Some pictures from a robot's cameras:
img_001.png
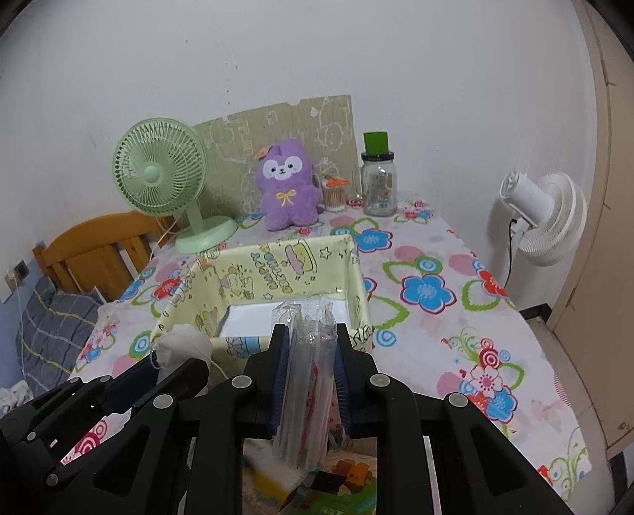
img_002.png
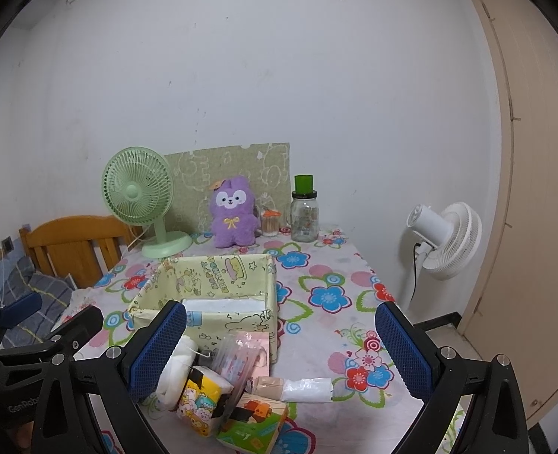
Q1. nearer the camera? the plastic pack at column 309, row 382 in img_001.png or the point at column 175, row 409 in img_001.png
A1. the point at column 175, row 409 in img_001.png

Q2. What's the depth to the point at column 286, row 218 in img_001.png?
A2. 0.565 meters

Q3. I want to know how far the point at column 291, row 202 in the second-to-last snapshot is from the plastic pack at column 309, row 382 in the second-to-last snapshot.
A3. 0.474 meters

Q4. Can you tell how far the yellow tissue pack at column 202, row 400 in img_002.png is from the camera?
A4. 0.176 meters

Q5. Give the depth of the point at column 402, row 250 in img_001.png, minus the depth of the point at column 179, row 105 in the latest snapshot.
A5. -0.199 meters

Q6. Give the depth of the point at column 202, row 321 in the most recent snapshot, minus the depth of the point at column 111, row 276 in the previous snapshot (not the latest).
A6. -0.533 meters

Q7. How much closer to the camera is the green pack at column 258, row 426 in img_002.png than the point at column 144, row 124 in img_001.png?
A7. 0.196 meters

